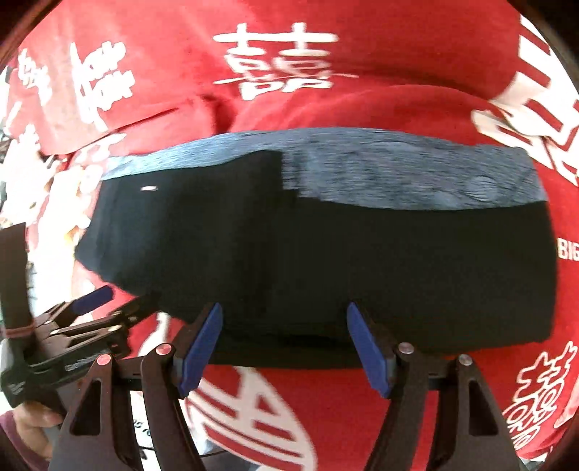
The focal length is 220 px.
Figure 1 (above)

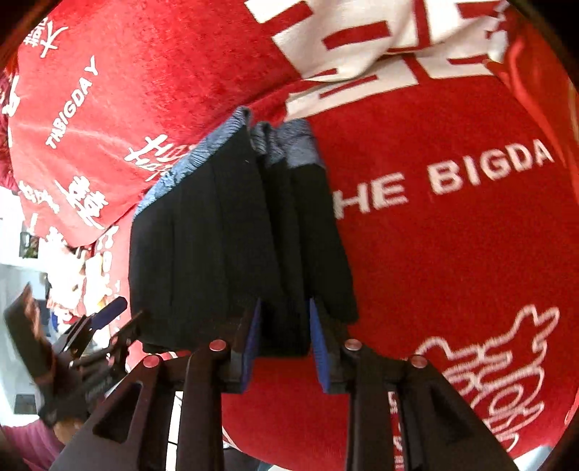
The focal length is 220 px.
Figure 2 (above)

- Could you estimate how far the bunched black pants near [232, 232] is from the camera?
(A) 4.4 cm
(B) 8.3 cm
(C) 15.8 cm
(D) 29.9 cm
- C
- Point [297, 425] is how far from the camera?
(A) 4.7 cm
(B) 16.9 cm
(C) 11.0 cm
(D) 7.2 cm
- B
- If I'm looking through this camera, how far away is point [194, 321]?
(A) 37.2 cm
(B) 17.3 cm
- B
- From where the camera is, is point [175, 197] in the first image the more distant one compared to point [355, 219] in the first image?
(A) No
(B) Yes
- B
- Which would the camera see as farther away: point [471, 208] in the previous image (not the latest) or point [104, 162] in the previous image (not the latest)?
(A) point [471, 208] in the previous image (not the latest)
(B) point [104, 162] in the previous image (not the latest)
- B
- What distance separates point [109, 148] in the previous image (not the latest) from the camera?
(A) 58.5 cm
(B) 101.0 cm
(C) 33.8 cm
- C
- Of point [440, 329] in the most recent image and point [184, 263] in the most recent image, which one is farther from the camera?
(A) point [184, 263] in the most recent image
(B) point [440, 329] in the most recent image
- A
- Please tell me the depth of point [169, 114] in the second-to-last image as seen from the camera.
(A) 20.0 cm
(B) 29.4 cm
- B
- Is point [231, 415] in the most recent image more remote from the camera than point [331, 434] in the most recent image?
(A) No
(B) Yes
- B
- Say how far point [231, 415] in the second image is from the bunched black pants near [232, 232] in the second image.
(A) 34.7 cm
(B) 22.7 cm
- B
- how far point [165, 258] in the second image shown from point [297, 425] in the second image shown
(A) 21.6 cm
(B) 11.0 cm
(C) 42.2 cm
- A
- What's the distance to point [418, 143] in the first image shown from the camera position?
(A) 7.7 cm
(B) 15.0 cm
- B
